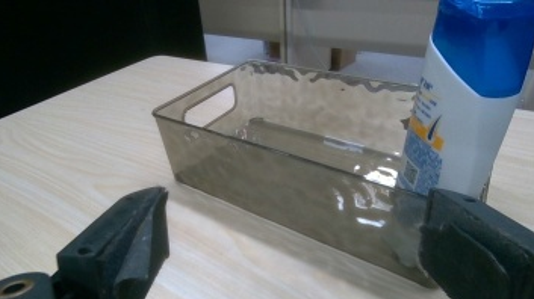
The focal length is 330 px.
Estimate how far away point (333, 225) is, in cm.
23.8
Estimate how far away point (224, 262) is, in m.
0.252
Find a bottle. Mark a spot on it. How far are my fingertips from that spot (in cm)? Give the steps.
Where the fingertips would meet: pixel (288, 200), depth ≈ 11.2 cm
Bottle: pixel (484, 32), depth ≈ 13.8 cm
Forward = object depth − fingertip depth = 13.8 − 11.2 = 2.6 cm
Right of the fingertips ≈ 8.5 cm
Down from the fingertips ≈ -6.9 cm
Straight-line distance = √(forward² + right² + down²) = √(2.6² + 8.5² + (-6.9)²) = 11.3 cm
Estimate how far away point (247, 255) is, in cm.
25.5
